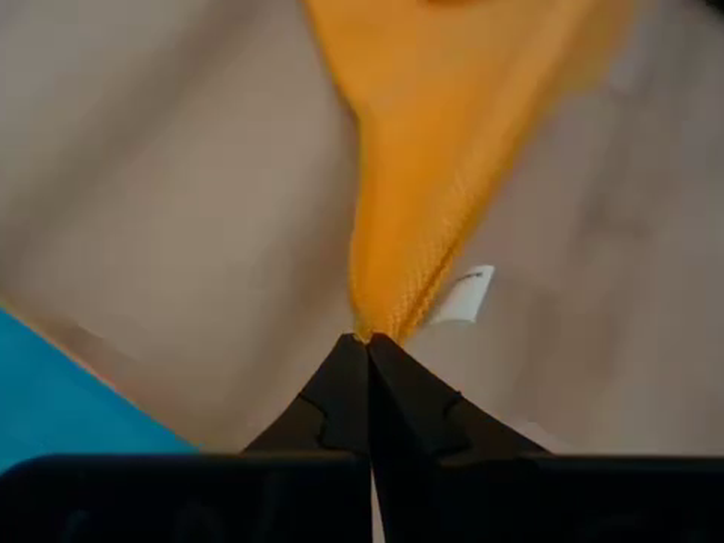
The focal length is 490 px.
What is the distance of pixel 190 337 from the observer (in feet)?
0.718

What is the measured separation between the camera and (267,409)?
0.221 metres

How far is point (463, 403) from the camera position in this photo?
7.3 cm

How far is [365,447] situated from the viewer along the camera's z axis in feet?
0.202

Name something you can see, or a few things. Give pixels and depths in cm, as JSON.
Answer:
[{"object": "small white tag", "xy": [469, 296], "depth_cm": 27.0}]

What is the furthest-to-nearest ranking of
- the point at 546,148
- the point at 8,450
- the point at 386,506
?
the point at 546,148
the point at 8,450
the point at 386,506

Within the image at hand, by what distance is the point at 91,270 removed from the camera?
212 millimetres

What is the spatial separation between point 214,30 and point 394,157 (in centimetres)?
12.3

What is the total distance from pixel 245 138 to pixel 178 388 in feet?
0.432

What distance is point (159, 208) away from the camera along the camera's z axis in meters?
0.230

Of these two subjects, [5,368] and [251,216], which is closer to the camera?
[5,368]

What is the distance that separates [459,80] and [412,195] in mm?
94

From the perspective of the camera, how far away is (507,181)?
305mm

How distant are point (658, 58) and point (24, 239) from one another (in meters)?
0.441

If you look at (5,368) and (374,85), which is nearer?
(5,368)

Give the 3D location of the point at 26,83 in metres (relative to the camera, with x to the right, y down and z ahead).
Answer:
(-0.165, -0.092, 0.226)

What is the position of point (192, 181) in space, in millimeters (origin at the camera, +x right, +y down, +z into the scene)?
(-85, -45, 239)

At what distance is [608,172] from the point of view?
1.095 ft
